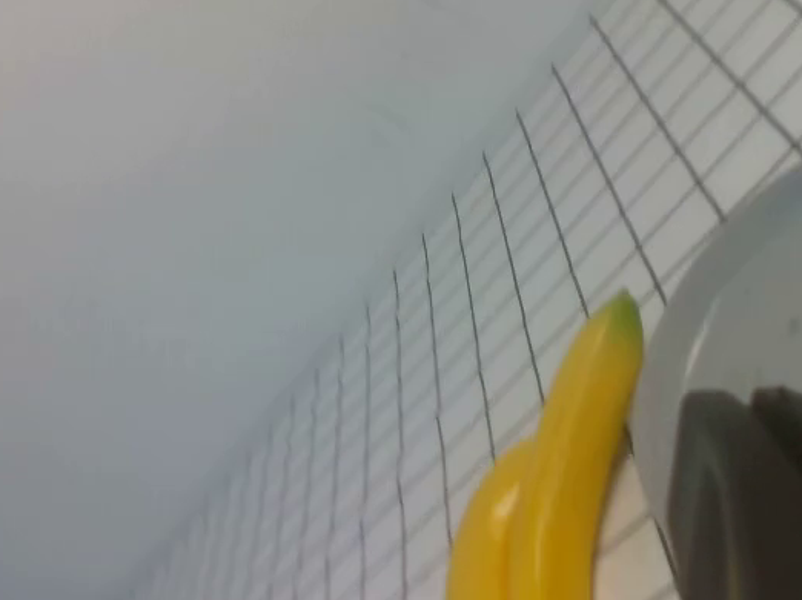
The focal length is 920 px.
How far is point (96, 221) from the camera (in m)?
0.78
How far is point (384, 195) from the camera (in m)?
0.80
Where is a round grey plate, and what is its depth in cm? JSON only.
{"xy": [781, 304], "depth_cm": 38.4}
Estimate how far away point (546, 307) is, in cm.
56.0
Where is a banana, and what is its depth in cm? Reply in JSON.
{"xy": [555, 519], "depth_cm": 39.8}
